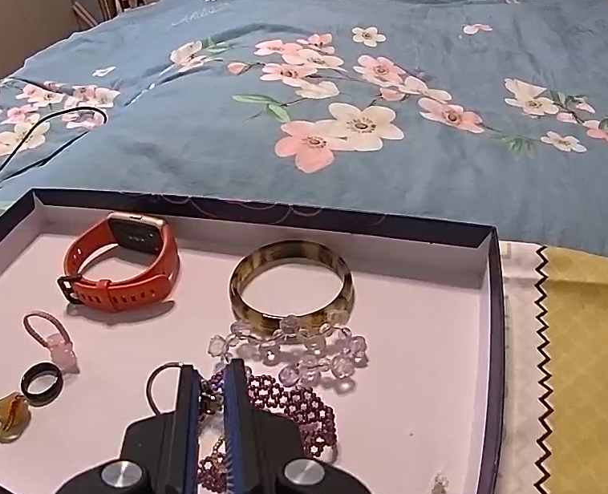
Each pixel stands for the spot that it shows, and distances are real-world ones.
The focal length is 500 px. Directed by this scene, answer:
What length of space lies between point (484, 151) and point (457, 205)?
0.118 m

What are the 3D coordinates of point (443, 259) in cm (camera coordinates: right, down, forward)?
(7.3, 0.6, 24.9)

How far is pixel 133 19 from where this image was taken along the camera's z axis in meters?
1.239

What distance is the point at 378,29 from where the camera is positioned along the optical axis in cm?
83.6

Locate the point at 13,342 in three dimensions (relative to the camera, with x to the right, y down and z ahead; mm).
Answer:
(-159, 53, 234)

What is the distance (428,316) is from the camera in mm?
234

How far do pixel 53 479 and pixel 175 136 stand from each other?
419 mm

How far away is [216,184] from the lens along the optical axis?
0.476m

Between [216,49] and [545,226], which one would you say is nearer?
[545,226]

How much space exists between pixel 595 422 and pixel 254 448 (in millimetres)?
168

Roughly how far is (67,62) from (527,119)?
101.3 centimetres

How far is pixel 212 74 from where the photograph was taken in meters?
0.639

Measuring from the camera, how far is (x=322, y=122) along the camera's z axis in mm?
532

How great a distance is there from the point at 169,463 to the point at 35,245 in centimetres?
27.8

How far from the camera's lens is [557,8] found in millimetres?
1067

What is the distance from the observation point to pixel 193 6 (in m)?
1.262

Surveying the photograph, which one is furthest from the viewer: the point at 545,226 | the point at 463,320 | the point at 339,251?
the point at 545,226

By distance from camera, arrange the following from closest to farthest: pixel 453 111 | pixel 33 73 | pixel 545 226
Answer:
1. pixel 545 226
2. pixel 453 111
3. pixel 33 73

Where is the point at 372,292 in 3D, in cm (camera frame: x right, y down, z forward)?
(3.5, 2.3, 24.9)

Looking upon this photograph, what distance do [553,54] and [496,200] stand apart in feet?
1.966

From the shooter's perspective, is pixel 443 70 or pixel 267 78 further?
pixel 443 70

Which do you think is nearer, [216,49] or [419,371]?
[419,371]

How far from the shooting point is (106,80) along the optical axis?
36.63 inches
